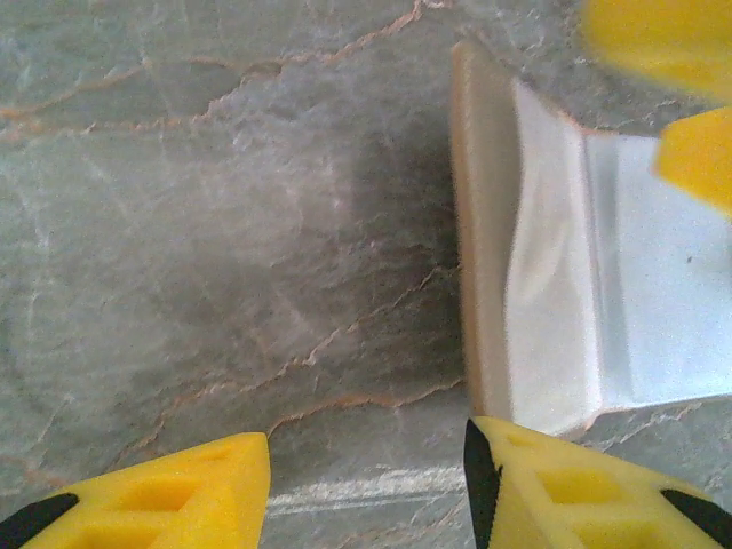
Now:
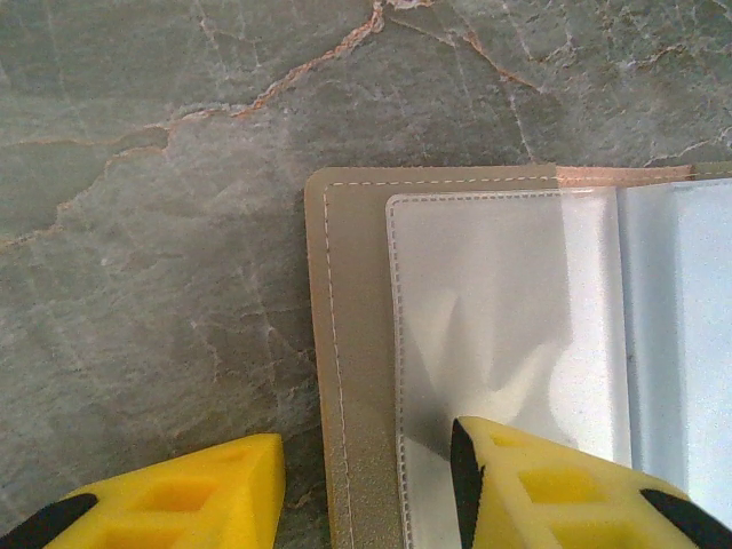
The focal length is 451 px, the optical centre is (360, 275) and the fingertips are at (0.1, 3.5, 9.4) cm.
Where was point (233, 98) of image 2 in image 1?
[323, 50]
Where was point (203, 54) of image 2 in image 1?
[306, 19]
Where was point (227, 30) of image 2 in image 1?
[322, 5]
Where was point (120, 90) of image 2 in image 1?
[254, 35]
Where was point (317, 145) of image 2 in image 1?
[375, 86]
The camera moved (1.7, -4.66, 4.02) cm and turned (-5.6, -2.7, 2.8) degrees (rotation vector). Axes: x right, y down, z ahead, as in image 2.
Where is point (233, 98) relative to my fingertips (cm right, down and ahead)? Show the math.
Match in image 1: (323, 50)
Lens distortion: small
Corrected for the turn = (323, 50) rotated by (5.6, 2.7, -2.8) degrees = (330, -5)
Parallax in y = -5 − 98 = -103 px
Pixels from centre = -5 − 275 = -280 px
Depth = (focal length × move down − pixels from centre × move ahead) / parallax = (451 × (-4.66) − (-280) × 4.02) / (-103) = (-2101.66 − (-1125.6)) / (-103) = -976.06 / (-103) = 9.5 cm
Right of the camera = (x − centre x) × depth / focal length = (233 − 360) × 9.5 / 451 = -2.7 cm
Down from the camera = (y − centre y) × depth / focal length = (98 − 275) × 9.5 / 451 = -3.7 cm
Offset = (right, down, depth) − fingertips = (-2.7, -3.7, 9.5) − (0.1, 3.5, 9.4) = (-2.8, -7.2, 0.1) cm
Between the fingers? no
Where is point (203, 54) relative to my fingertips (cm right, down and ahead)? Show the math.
Match in image 1: (306, 19)
Lens distortion: small
Corrected for the turn = (306, 19) rotated by (5.6, 2.7, -2.8) degrees = (310, -39)
Parallax in x = 310 − 203 = 107 px
Pixels from centre = 310 − 360 = -50 px
Depth = (focal length × move right − pixels from centre × move ahead) / parallax = (451 × 1.7 − (-50) × 4.02) / 107 = (766.7 − (-201)) / 107 = 967.7 / 107 = 9.0 cm
Right of the camera = (x − centre x) × depth / focal length = (203 − 360) × 9.0 / 451 = -3.1 cm
Down from the camera = (y − centre y) × depth / focal length = (54 − 275) × 9.0 / 451 = -4.4 cm
Offset = (right, down, depth) − fingertips = (-3.1, -4.4, 9.0) − (0.1, 3.5, 9.4) = (-3.2, -7.9, -0.4) cm
Between the fingers? no
